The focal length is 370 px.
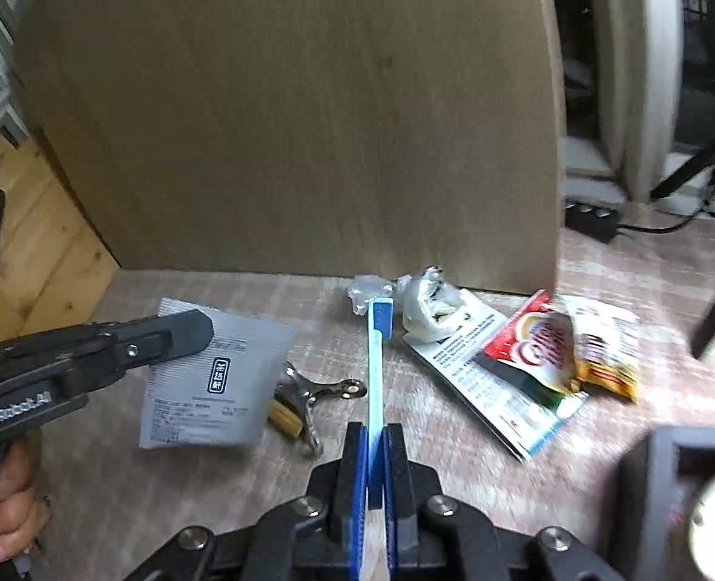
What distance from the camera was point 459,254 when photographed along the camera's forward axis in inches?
8.89

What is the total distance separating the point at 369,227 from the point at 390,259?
2.7 centimetres

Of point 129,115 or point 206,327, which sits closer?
point 206,327

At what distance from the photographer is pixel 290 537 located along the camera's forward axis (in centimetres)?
6.2

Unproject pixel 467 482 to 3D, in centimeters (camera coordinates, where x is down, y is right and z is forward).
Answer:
(10.2, 5.9, 17.5)

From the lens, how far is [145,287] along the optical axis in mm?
427

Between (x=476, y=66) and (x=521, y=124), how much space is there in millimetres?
35

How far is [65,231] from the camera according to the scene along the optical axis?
42.2cm

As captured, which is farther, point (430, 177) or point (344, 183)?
point (344, 183)

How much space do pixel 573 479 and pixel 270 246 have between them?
27.5 centimetres

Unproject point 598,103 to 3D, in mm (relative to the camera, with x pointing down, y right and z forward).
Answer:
(-157, 187, 225)

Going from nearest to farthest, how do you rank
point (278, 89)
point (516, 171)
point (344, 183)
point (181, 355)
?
point (181, 355)
point (516, 171)
point (278, 89)
point (344, 183)

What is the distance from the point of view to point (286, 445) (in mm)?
228

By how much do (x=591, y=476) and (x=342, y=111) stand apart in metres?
0.241

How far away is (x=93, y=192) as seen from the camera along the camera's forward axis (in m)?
0.377

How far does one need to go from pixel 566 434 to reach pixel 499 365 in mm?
58

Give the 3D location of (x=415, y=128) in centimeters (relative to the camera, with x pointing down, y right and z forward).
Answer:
(-8.6, 2.9, 18.1)

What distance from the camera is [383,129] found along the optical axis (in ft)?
0.623

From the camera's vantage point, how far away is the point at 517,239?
19.8cm

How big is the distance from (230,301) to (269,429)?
14.2 centimetres

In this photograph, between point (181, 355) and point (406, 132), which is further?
point (406, 132)

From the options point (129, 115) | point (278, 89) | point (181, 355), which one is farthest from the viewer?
point (129, 115)

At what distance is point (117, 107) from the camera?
0.845 ft
